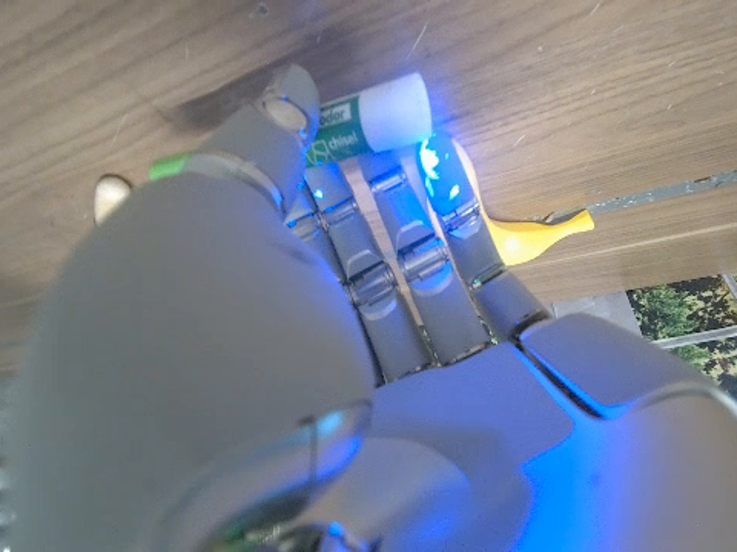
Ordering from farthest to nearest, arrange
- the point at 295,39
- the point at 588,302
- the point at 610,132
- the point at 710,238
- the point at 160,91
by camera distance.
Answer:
the point at 588,302 > the point at 710,238 > the point at 610,132 > the point at 160,91 > the point at 295,39

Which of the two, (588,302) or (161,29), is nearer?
(161,29)

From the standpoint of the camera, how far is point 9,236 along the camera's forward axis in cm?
28.3

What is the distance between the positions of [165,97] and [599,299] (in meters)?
0.55

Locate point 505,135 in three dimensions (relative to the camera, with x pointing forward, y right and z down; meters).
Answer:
(0.197, 0.082, -0.076)

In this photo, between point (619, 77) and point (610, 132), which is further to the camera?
point (610, 132)

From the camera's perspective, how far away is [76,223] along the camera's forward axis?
268 millimetres

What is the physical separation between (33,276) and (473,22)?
410 mm

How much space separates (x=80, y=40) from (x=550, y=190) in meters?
0.27

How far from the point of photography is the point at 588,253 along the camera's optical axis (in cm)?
34.6

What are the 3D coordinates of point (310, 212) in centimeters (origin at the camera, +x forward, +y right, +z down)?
(15.0, -2.3, -2.5)

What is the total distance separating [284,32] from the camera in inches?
5.78

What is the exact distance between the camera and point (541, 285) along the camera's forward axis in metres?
0.43

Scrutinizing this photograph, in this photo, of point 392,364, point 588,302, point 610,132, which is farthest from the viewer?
point 588,302

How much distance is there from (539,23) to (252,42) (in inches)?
4.77

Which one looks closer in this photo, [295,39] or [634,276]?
[295,39]

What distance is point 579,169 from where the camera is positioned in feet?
0.74

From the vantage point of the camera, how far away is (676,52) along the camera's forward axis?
0.496 feet

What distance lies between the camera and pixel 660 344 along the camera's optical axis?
1.412 ft

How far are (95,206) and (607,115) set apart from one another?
0.31 meters

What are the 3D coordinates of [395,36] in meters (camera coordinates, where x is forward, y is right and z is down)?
(0.147, 0.012, -0.093)

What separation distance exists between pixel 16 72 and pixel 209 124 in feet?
0.23

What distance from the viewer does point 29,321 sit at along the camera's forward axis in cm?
45.4
